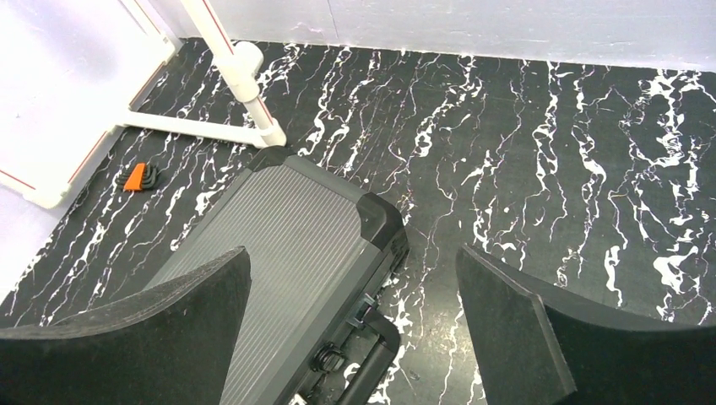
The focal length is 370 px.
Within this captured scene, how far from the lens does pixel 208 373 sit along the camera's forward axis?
10.5cm

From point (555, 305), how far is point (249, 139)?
0.554 metres

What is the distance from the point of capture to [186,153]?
2.052 feet

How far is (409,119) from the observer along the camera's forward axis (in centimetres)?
55.2

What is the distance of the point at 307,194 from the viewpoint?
16.25 inches

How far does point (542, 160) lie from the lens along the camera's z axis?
474 mm

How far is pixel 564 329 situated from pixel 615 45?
22.89 inches

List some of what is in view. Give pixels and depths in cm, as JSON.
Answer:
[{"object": "case", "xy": [287, 245], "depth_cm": 39.0}]

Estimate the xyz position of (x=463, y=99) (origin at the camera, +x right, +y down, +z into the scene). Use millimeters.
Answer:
(158, -160, 547)

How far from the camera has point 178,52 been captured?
76.4 centimetres

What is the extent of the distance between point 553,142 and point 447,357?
309 mm

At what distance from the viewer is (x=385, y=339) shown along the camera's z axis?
395mm

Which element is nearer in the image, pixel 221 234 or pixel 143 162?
pixel 221 234

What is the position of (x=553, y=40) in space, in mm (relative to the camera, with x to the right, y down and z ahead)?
(280, -238, 521)

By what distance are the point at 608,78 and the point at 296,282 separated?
503mm

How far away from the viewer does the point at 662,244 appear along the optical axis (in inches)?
15.68

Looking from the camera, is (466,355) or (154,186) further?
(154,186)

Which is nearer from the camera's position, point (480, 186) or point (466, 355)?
point (466, 355)
